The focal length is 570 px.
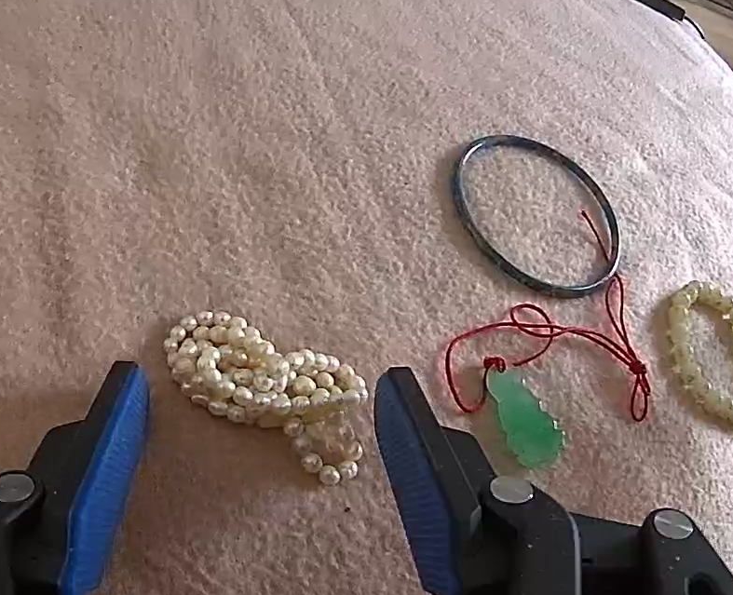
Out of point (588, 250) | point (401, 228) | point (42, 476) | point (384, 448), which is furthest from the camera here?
point (588, 250)

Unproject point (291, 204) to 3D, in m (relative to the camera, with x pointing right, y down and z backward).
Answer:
(-0.022, -0.027, -0.163)

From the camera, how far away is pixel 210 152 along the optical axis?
0.536ft

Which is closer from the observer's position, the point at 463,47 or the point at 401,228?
the point at 401,228

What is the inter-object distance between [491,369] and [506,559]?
0.083 meters

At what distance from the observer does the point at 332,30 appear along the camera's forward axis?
0.218 m

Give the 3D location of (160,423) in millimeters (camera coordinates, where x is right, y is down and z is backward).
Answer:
(-45, 29, -120)

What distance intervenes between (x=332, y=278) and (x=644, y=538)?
0.104 m

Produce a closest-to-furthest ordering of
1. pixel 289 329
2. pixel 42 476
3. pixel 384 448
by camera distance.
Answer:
pixel 42 476 < pixel 384 448 < pixel 289 329

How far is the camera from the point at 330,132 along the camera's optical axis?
18.4cm

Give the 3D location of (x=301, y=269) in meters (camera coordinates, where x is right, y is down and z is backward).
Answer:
(-0.017, -0.007, -0.153)

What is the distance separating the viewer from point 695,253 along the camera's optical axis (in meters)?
0.224

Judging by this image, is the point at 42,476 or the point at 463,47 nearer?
the point at 42,476

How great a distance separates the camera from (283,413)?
0.412 ft

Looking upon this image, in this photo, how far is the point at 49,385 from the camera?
0.114 m

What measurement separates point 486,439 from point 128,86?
15.3 cm

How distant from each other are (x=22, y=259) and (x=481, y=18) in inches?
9.68

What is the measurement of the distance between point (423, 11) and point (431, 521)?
0.241 metres

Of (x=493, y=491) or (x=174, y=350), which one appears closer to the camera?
(x=493, y=491)

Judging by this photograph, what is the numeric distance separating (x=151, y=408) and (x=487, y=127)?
0.162 meters

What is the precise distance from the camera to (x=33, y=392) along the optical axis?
0.366ft

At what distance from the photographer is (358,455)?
0.131 meters

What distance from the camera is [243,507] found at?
117mm
